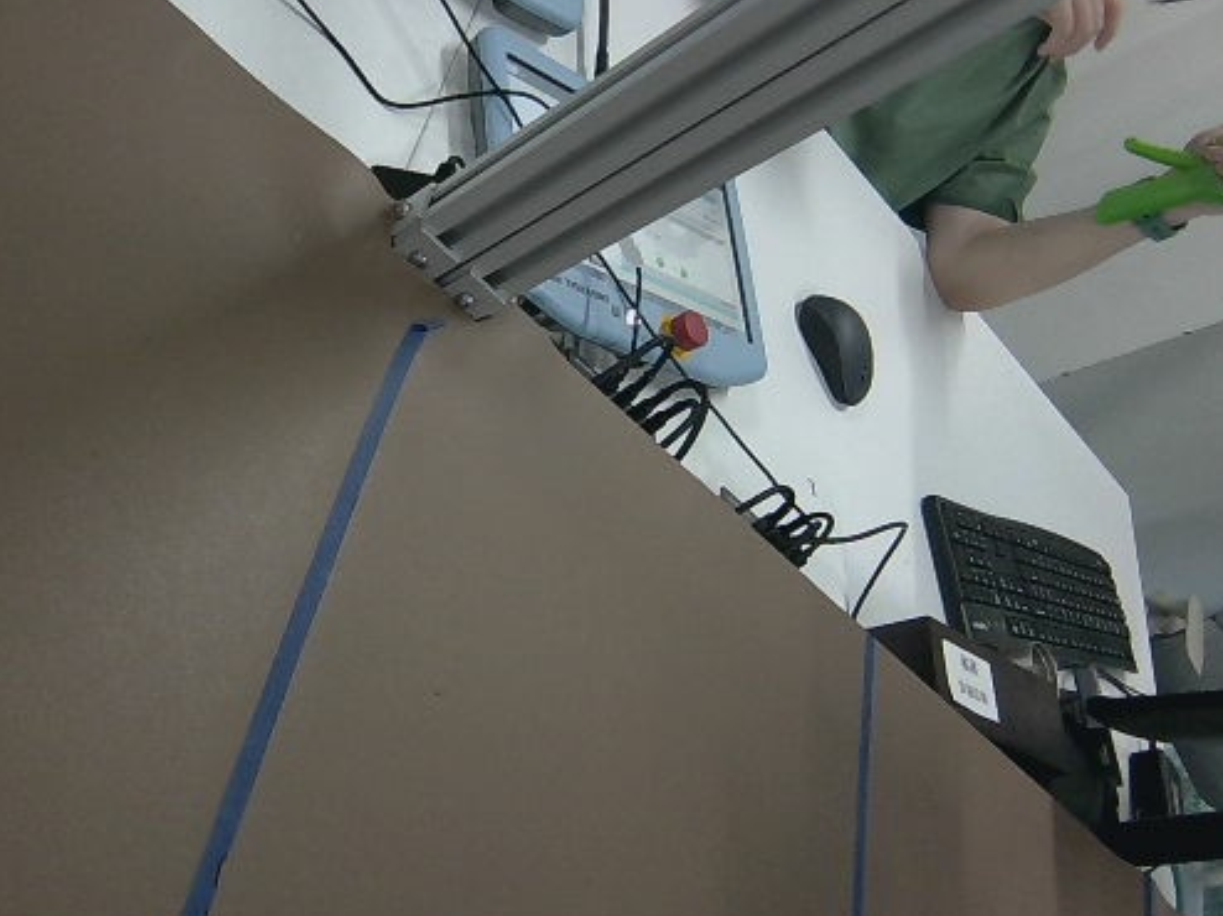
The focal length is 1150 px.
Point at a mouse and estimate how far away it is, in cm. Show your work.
Location: (835, 332)
Edge pixels: (816, 295), (866, 395)
Span in pixels = √((866 − 816)² + (395 − 295)²) = 112 px
Actual span ≈ 10.4 cm
Distance from the camera = focal length × actual span / span in pixels = 1150 × 10.4 / 112 = 106.8 cm
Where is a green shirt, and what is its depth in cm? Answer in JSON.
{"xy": [954, 137], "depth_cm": 131.6}
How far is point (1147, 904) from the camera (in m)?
0.921
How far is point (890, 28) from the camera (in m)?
0.415
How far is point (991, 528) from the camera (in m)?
1.178
